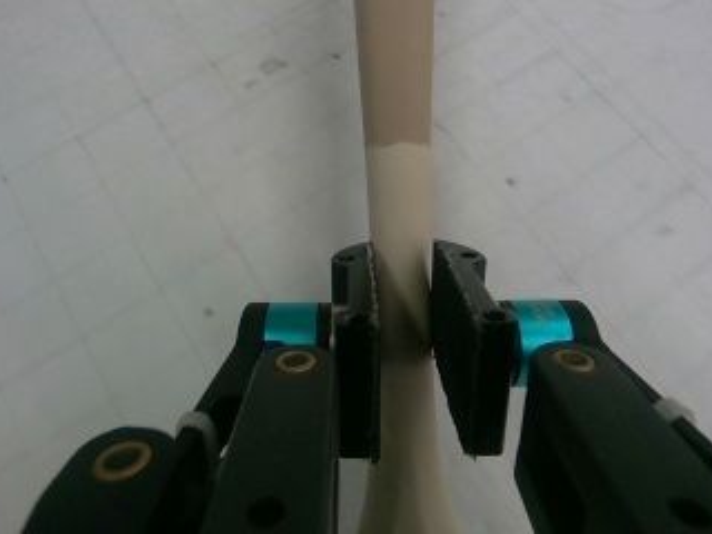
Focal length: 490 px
(1) Next, the distance between point (541, 361) and the beige handle at (394, 143). Reply in plain English.
Solution: Just about 5cm.
(2) Next, the distance between point (710, 212) and the white gridded table at (103, 167). Reply in plain English.
Solution: Just about 18cm.
(3) Next, the distance between point (414, 150) and point (121, 107). Reply in plain English.
Solution: Just about 10cm.
(4) Next, the distance between point (599, 359) and point (403, 426). Reply in plain English.
Solution: Just about 4cm.
(5) Could you estimate how far point (599, 359) is from the camera? Reply in plain English.
Solution: It's about 7cm away.
